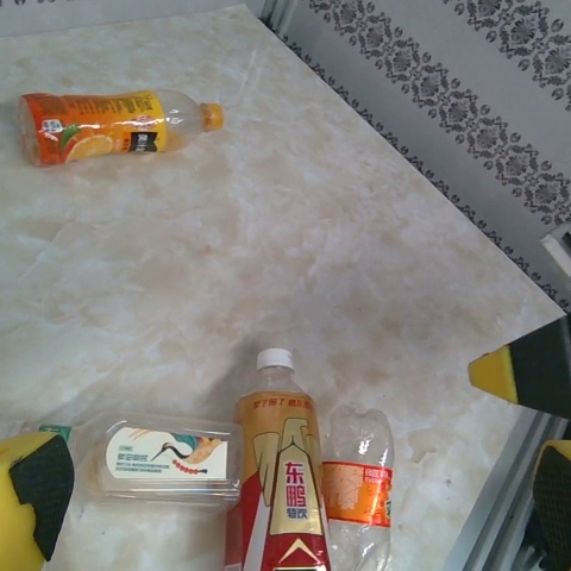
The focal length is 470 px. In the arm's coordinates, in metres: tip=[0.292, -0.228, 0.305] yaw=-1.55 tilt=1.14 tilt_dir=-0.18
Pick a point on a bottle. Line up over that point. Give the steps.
Bottle: at (64, 127)
Spot straight below the gripper: below the image
Error right in the image ≈ -0.135 m
Error up in the image ≈ 0.335 m
Image right, in the arm's axes = (cos(yaw), sin(yaw)) = (cos(-1.55), sin(-1.55)) = (0.021, -1.000)
Image up, in the arm's axes = (-sin(yaw), cos(yaw)) = (1.000, 0.021)
Move = error right * image right + error up * image up = -0.135 * (0.021, -1.000) + 0.335 * (1.000, 0.021) = (0.332, 0.142) m
New position = tip + move = (0.292, -0.228) + (0.332, 0.142) = (0.624, -0.086) m
Distance to move = sqrt(0.332^2 + 0.142^2) = 0.361 m
Lined up already (within 0.02 m)? 0.361 >= 0.02, so no
